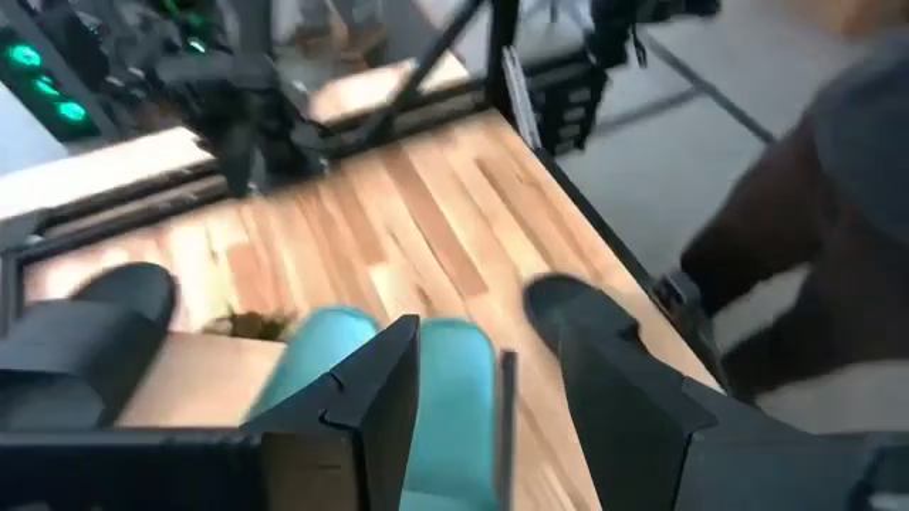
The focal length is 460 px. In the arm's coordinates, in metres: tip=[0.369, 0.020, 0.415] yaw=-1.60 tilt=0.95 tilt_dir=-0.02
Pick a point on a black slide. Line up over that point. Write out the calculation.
Black slide: at (80, 345)
Where the gripper would land: (477, 488)
Offset right in the picture ~ -0.298 m
Offset up in the picture ~ 0.092 m
Picture right, in the arm's axes = (cos(yaw), sin(yaw)) = (cos(-1.60), sin(-1.60)) = (-0.029, -1.000)
Picture up, in the arm's axes = (-sin(yaw), cos(yaw)) = (1.000, -0.029)
Move = offset right * picture right + offset up * picture up = -0.298 * (-0.029, -1.000) + 0.092 * (1.000, -0.029) = (0.101, 0.295) m
New position = tip + move = (0.369, 0.020) + (0.101, 0.295) = (0.470, 0.315) m
Length of the move = sqrt(0.101**2 + 0.295**2) = 0.312 m
Lined up before the move (within 0.02 m)? 0.312 >= 0.02, so no
